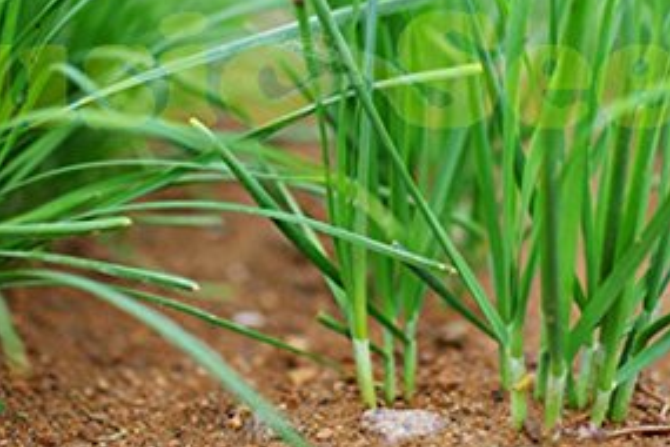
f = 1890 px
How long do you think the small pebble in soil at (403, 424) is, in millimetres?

22

